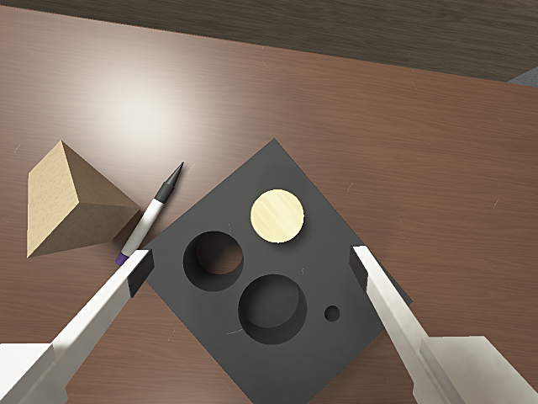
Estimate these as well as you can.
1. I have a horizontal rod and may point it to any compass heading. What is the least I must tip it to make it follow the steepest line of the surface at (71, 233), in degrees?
90
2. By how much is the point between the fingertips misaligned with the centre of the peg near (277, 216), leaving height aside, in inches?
1
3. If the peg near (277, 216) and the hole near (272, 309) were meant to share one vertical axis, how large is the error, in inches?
3
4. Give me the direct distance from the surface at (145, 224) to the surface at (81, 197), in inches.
3
